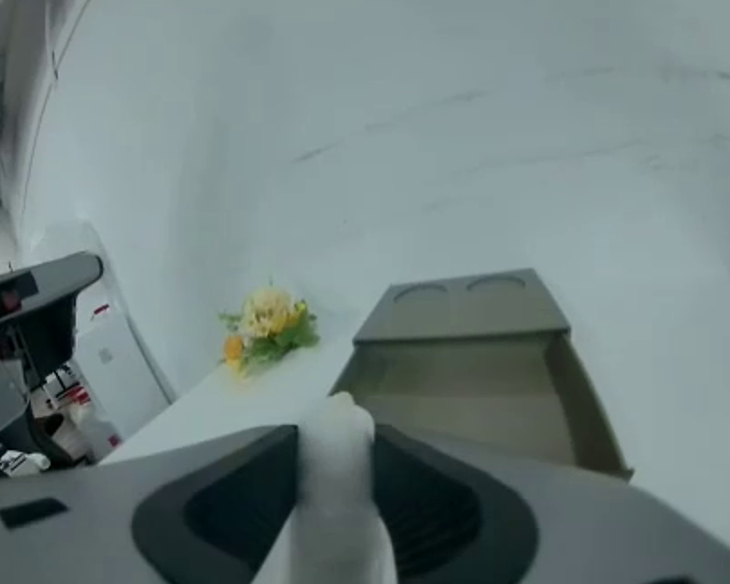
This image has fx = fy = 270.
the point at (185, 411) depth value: 32.6 cm
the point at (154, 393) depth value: 94.3 cm
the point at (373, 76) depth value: 35.3 cm
